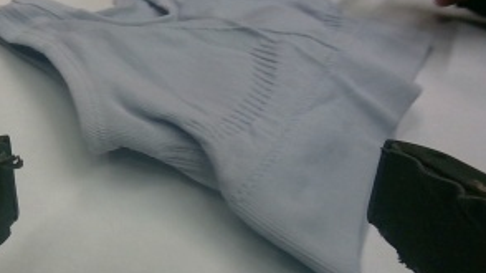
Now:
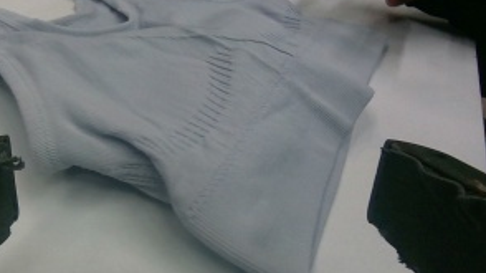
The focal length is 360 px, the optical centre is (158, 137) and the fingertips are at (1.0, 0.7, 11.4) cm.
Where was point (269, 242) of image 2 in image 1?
[317, 229]
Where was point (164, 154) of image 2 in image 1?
[213, 138]
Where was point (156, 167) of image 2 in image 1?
[204, 151]
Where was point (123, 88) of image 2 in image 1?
[168, 76]
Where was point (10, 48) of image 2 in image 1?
[58, 35]
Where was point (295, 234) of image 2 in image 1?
[342, 223]
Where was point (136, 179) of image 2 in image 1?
[183, 163]
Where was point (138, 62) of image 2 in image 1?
[182, 51]
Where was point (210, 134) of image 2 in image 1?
[257, 122]
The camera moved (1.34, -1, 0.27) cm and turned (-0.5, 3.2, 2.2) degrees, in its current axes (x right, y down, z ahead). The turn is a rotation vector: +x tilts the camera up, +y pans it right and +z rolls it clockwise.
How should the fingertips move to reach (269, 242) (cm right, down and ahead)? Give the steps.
In image 1: (317, 229)
Lens distortion: small
With the camera's turn undone = (317, 229) rotated by (0.5, -3.2, -2.2) degrees = (296, 218)
Disparity in x = 296 - 269 = 27 px
Pixels from centre = 296 - 158 = 138 px
Depth = (focal length · move right - pixels from centre · move ahead) / disparity = (360 · 1.34 - 138 · 0.27) / 27 = (482.4 - 37.26) / 27 = 445.14 / 27 = 16.5 cm
Right of the camera = (x - centre x) · depth / focal length = (269 - 158) · 16.5 / 360 = 5.1 cm
Down from the camera = (y - centre y) · depth / focal length = (242 - 137) · 16.5 / 360 = 4.8 cm
Offset = (right, down, depth) - fingertips = (5.1, 4.8, 16.5) - (1.0, 0.7, 11.4) = (4.1, 4.1, 5.1) cm
Between the fingers? no
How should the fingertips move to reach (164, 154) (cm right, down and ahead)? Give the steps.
In image 1: (213, 138)
Lens distortion: small
With the camera's turn undone = (213, 138) rotated by (0.5, -3.2, -2.2) degrees = (193, 133)
Disparity in x = 193 - 164 = 29 px
Pixels from centre = 193 - 158 = 35 px
Depth = (focal length · move right - pixels from centre · move ahead) / disparity = (360 · 1.34 - 35 · 0.27) / 29 = (482.4 - 9.45) / 29 = 472.95 / 29 = 16.3 cm
Right of the camera = (x - centre x) · depth / focal length = (164 - 158) · 16.3 / 360 = 0.3 cm
Down from the camera = (y - centre y) · depth / focal length = (154 - 137) · 16.3 / 360 = 0.8 cm
Offset = (right, down, depth) - fingertips = (0.3, 0.8, 16.3) - (1.0, 0.7, 11.4) = (-0.7, 0.1, 4.9) cm
Between the fingers? no
